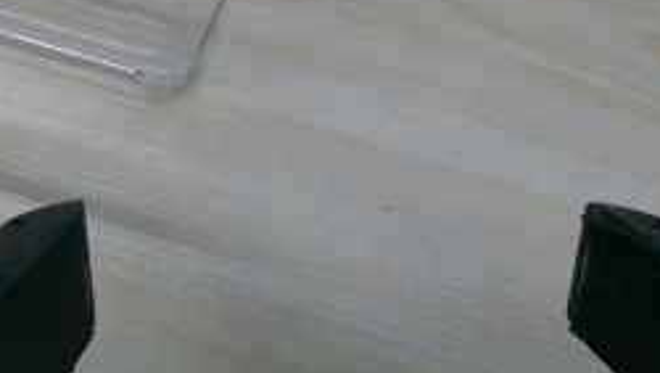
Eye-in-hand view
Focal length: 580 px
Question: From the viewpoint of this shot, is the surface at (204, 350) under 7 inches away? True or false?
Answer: True

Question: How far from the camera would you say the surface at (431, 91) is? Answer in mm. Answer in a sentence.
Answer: The surface at (431, 91) sits 176 millimetres from the camera.

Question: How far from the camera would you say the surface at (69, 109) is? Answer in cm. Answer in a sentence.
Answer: The range from the camera to the surface at (69, 109) is 15.7 centimetres.

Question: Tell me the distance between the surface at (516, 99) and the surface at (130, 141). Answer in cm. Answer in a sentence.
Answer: From the surface at (516, 99) to the surface at (130, 141) it is 11.5 centimetres.

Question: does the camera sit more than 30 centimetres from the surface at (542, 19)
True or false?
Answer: False

